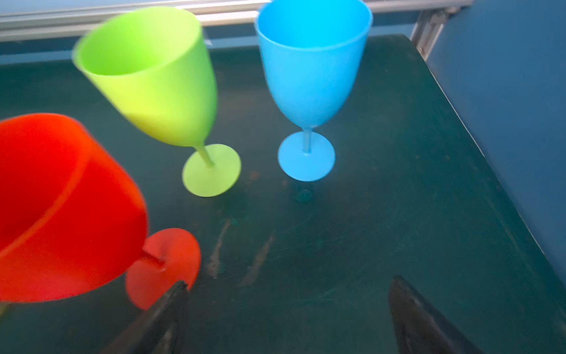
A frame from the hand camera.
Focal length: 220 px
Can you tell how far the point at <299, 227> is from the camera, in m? 0.256 m
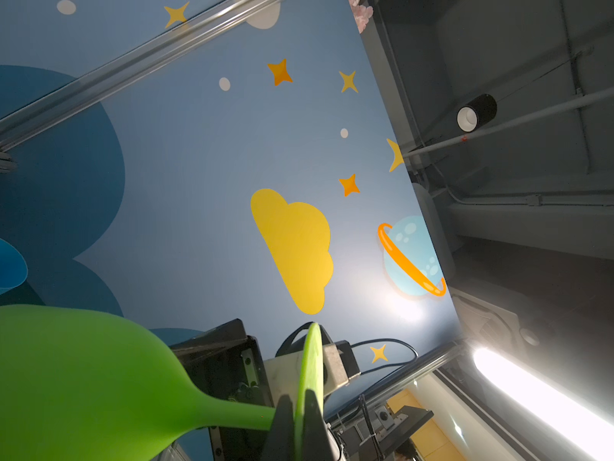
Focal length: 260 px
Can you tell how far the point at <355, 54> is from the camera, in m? 0.681 m
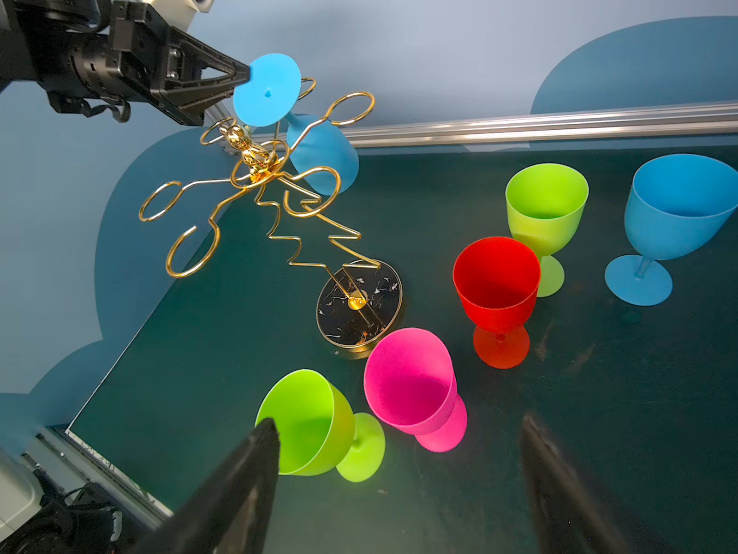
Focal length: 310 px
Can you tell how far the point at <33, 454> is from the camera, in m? 0.663 m
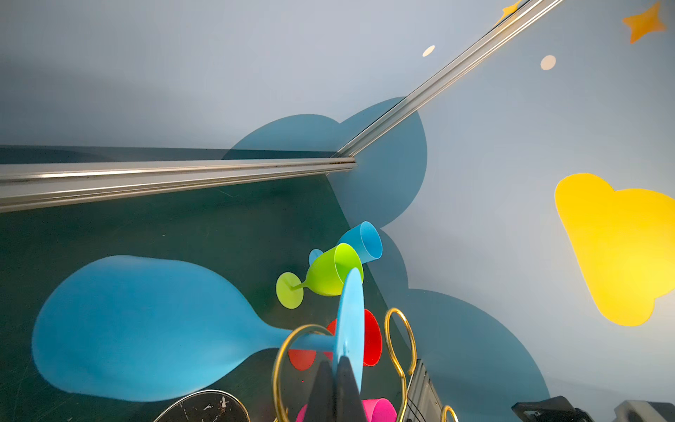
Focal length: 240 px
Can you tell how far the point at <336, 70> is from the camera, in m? 0.375 m
